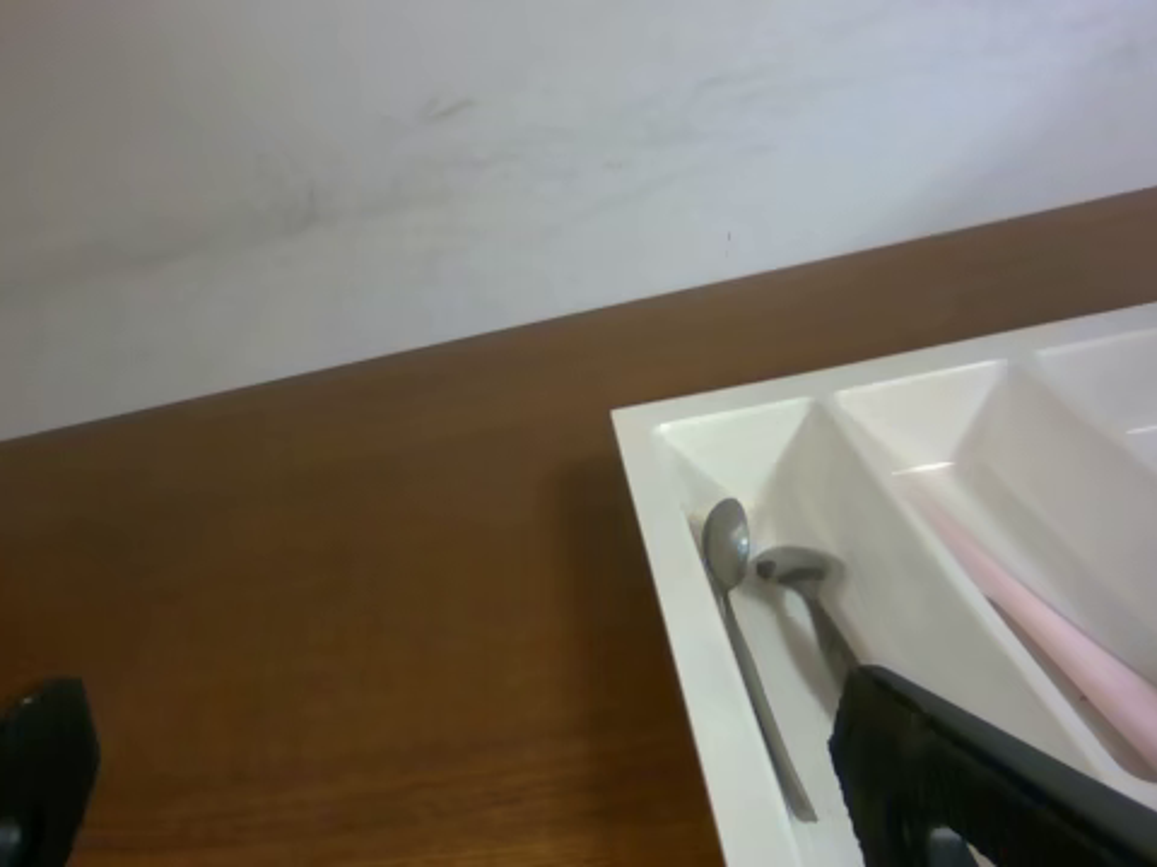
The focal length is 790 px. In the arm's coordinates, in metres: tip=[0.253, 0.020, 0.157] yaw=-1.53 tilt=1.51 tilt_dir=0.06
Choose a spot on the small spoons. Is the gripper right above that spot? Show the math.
Small spoons: at (729, 545)
Where the gripper would land: below the image
Error right in the image ≈ 0.076 m
Error up in the image ≈ 0.193 m
Image right, in the arm's axes = (cos(yaw), sin(yaw)) = (cos(-1.53), sin(-1.53)) = (0.041, -0.999)
Image up, in the arm's axes = (-sin(yaw), cos(yaw)) = (0.999, 0.041)
Move = error right · image right + error up · image up = 0.076 · (0.041, -0.999) + 0.193 · (0.999, 0.041) = (0.196, -0.068) m
New position = tip + move = (0.253, 0.020) + (0.196, -0.068) = (0.449, -0.048) m
Length of the move = √(0.196² + (-0.068)²) = 0.207 m
Lined up (within 0.02 m)? 0.207 ≥ 0.02, so no
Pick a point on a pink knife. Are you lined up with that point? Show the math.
Pink knife: at (1059, 649)
Where the gripper would land: below the image
Error right in the image ≈ 0.167 m
Error up in the image ≈ 0.125 m
Image right, in the arm's axes = (cos(yaw), sin(yaw)) = (cos(-1.53), sin(-1.53)) = (0.041, -0.999)
Image up, in the arm's axes = (-sin(yaw), cos(yaw)) = (0.999, 0.041)
Move = error right · image right + error up · image up = 0.167 · (0.041, -0.999) + 0.125 · (0.999, 0.041) = (0.132, -0.162) m
New position = tip + move = (0.253, 0.020) + (0.132, -0.162) = (0.385, -0.142) m
Length of the move = √(0.132² + (-0.162)²) = 0.209 m
Lined up (within 0.02 m)? 0.209 ≥ 0.02, so no
